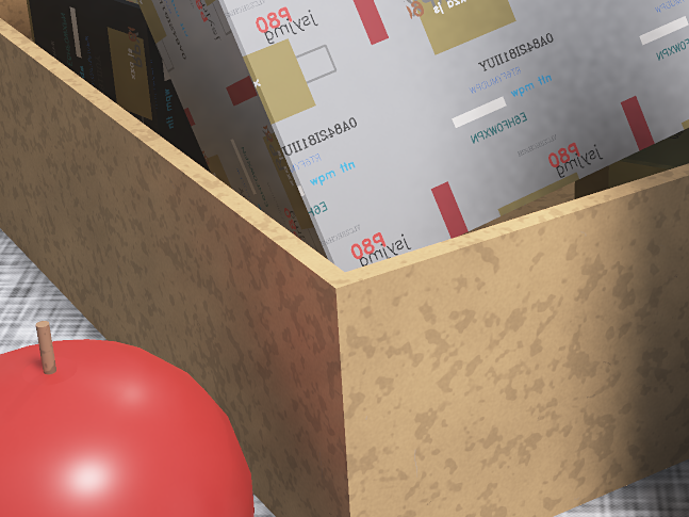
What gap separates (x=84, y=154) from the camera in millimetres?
412

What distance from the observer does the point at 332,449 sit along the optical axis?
1.057 feet

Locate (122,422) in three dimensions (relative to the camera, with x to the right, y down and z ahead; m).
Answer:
(-0.040, 0.030, 0.287)

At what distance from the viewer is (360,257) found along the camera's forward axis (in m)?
0.376

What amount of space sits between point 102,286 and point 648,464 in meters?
0.156

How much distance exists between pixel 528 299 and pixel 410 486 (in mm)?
46

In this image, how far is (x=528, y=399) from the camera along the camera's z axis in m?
0.338

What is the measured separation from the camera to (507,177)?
1.280 feet

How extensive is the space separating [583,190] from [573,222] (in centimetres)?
14.7

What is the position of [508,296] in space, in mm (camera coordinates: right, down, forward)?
(34, 8, 323)

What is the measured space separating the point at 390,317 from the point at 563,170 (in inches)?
4.08

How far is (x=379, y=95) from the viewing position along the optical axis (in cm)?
37.9

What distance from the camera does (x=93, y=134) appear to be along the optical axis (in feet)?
1.318

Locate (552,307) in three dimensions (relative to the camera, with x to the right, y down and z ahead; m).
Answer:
(0.044, 0.010, 0.331)

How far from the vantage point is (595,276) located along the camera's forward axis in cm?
33.4

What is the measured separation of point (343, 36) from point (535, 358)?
0.312ft

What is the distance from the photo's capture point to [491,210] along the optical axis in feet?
1.274
